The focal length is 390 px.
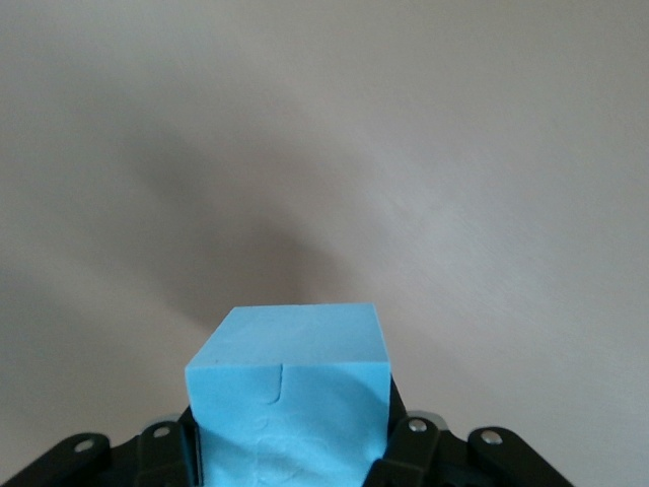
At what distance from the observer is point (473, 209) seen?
23.6 cm

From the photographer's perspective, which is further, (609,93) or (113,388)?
(113,388)

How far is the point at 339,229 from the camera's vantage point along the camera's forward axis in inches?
9.44

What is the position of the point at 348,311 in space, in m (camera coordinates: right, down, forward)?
(0.009, 0.028, 0.163)

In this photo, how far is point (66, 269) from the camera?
246 millimetres

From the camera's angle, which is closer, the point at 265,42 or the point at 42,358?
the point at 265,42

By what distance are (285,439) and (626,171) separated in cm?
24.4

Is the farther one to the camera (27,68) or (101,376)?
(101,376)

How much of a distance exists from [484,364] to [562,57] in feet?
0.623

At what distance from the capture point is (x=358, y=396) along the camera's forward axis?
118mm

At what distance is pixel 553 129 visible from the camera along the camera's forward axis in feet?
0.747

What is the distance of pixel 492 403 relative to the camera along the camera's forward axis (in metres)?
0.257

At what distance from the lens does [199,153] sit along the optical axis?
0.233 m

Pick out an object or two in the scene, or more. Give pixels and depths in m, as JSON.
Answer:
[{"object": "blue block", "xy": [288, 391], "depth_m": 0.118}]

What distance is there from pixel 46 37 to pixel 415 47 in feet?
0.694

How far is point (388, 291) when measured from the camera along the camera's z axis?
246 millimetres

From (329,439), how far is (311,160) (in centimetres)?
15.8

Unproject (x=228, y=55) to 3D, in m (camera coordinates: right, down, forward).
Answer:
(-0.056, -0.109, 0.224)
